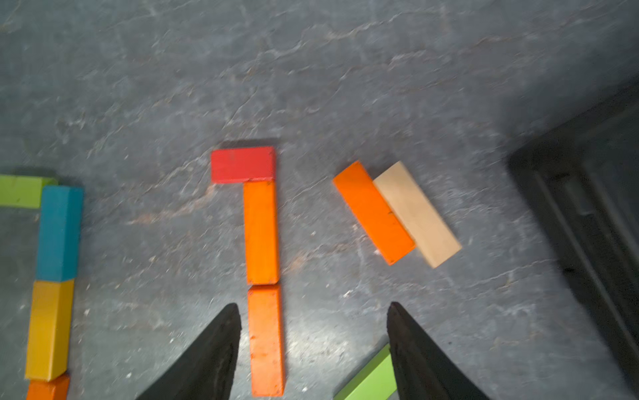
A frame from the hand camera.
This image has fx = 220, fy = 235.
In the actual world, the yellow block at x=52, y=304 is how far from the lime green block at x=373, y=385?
0.33 metres

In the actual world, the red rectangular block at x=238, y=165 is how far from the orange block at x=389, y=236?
0.16 metres

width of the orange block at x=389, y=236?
0.03 metres

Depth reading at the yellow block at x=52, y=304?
0.23 metres

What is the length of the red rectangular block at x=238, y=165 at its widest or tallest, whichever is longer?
0.06 metres

